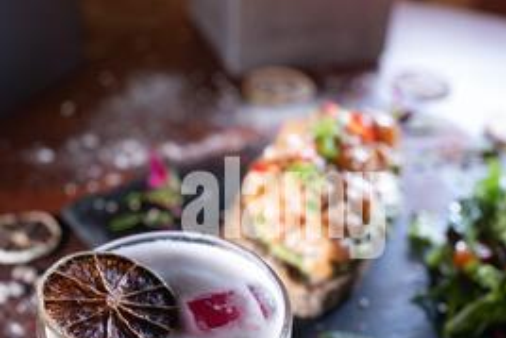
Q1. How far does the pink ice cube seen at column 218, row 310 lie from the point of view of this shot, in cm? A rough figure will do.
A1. 46cm or so.

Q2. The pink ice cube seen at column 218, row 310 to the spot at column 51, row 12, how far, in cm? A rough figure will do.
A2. ~42cm

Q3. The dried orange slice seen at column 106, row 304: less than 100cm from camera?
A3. Yes

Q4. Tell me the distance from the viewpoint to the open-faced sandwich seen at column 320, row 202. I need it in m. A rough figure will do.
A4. 0.61m or so.

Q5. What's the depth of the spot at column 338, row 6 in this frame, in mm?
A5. Approximately 820mm.

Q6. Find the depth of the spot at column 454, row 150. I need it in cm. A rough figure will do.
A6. Approximately 75cm.

